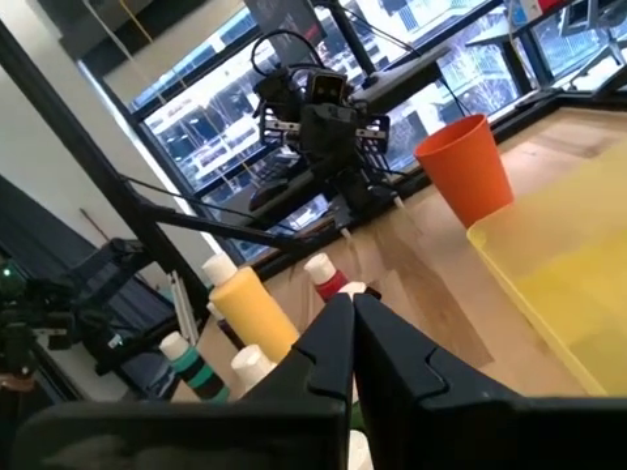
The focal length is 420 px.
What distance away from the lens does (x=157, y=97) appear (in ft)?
11.832

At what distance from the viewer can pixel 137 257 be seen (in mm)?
992

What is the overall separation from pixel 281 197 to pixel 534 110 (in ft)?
1.997

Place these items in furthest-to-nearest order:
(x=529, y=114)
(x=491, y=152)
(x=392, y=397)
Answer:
(x=529, y=114), (x=491, y=152), (x=392, y=397)

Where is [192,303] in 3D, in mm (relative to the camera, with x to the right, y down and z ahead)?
(-231, 131, 813)

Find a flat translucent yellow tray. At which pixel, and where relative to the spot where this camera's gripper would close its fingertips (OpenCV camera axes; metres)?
(622, 261), offset (0.236, 0.003, 0.226)

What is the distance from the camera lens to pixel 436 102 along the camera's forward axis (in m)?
3.305

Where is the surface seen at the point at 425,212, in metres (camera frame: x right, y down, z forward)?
(0.171, -0.035, 0.649)

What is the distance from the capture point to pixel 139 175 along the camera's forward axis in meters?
3.570

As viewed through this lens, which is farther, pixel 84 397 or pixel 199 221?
pixel 84 397

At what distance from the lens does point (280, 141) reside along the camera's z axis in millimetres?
582

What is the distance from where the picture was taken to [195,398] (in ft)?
1.839

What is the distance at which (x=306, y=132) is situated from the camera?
56.1 cm

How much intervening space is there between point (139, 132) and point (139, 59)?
591 mm

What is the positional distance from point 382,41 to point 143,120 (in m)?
2.120

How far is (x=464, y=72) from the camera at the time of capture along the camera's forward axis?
326.7 centimetres

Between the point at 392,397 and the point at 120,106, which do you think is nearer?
the point at 392,397

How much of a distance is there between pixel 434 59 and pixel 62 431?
126.1cm
